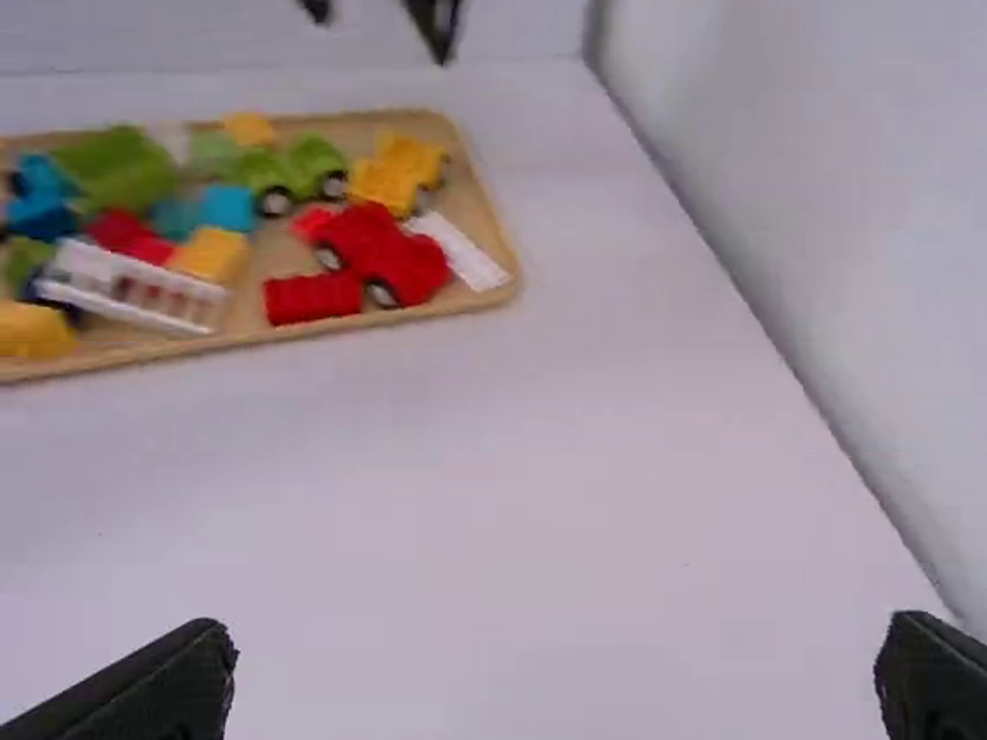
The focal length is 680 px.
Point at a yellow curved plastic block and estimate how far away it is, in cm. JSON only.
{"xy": [37, 331], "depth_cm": 40.9}
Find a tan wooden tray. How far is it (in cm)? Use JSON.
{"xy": [109, 344], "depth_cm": 43.9}
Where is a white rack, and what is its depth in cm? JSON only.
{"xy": [113, 285], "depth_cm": 43.2}
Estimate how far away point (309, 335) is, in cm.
47.2
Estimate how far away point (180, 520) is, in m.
0.378
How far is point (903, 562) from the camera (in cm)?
42.5
